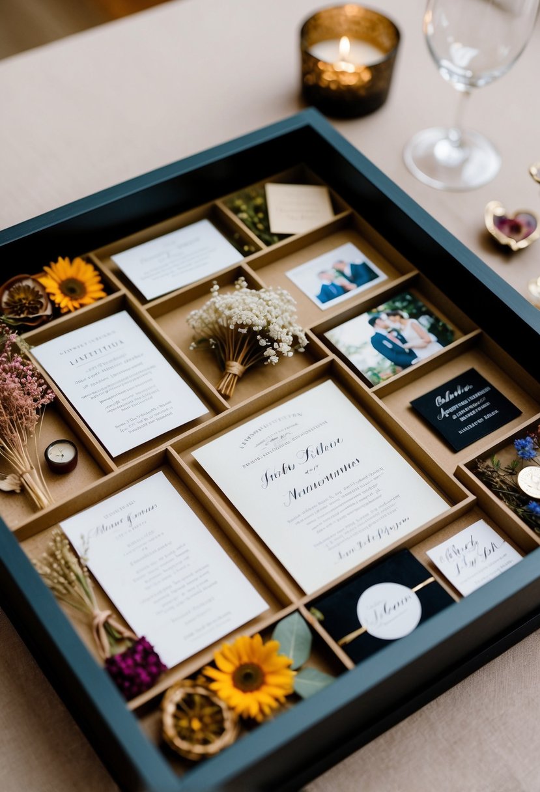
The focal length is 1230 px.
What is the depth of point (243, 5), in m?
1.177
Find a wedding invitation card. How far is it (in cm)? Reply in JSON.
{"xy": [319, 484], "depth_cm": 84.0}
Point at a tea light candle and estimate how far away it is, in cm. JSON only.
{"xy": [348, 59], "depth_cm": 106.0}
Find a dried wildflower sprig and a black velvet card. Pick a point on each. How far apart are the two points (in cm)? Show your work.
Dried wildflower sprig: pixel (105, 625), depth ≈ 77.6 cm
Black velvet card: pixel (352, 591), depth ≈ 79.0 cm
Gap in the image plane ≈ 15.9 cm
Depth gap = 79.0 - 77.6 = 1.4 cm
Total distance = sqrt(gap in the image plane^2 + depth gap^2) = sqrt(15.9^2 + 1.4^2) = 16.0 cm
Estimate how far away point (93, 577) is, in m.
0.800
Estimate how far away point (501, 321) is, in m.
0.886
